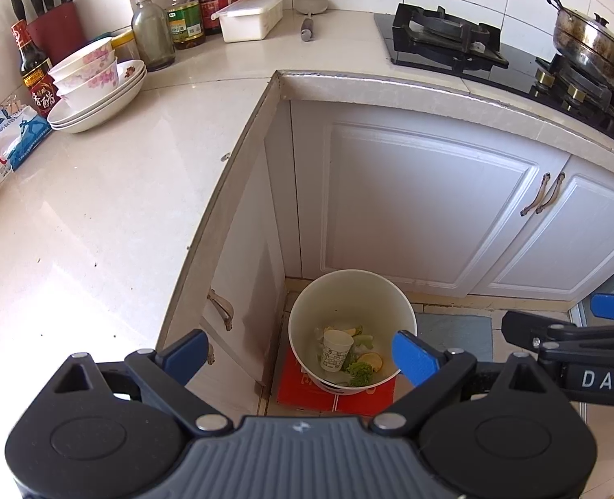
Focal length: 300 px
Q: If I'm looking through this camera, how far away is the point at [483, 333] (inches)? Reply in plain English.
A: From the viewpoint of this photo, the point at [483, 333] is 39.2 inches away.
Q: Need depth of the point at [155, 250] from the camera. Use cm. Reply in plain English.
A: The estimated depth of the point at [155, 250] from the camera is 21.8 centimeters.
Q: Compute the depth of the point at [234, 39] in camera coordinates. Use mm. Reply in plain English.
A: From where the picture was taken, the point at [234, 39] is about 495 millimeters away.
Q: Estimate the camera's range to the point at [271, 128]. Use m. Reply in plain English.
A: Along the camera's viewing axis, the point at [271, 128] is 0.552 meters out.
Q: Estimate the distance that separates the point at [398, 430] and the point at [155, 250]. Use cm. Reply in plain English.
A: Straight-line distance, the point at [398, 430] to the point at [155, 250]: 21.7 centimeters.
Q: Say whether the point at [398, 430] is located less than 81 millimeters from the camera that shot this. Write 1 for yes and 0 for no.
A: 1
